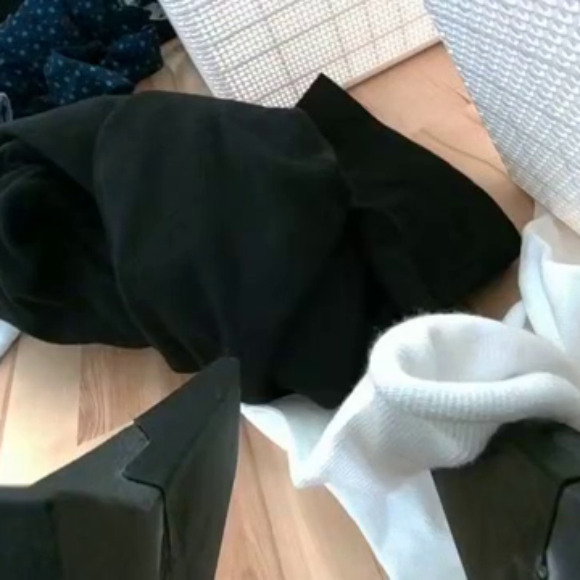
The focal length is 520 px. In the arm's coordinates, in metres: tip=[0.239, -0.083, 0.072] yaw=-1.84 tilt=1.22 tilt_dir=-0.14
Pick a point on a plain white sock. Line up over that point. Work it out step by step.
Plain white sock: pixel (479, 379)
Spot straight below the gripper: (391, 528)
Error right in the image ≈ 0.027 m
Error up in the image ≈ -0.022 m (measured parallel to the ground, though from here the point appears above the landing spot)
Image right, in the arm's axes = (cos(yaw), sin(yaw)) = (cos(-1.84), sin(-1.84)) = (-0.266, -0.964)
Image up, in the arm's axes = (-sin(yaw), cos(yaw)) = (0.964, -0.266)
Move = error right × image right + error up × image up = 0.027 × (-0.266, -0.964) + (-0.022) × (0.964, -0.266) = (-0.028, -0.020) m
New position = tip + move = (0.239, -0.083) + (-0.028, -0.020) = (0.211, -0.103) m
Distance to move = √((-0.028)² + (-0.020)²) = 0.034 m
Lined up before the move (within 0.02 m)? 0.034 ≥ 0.02, so no
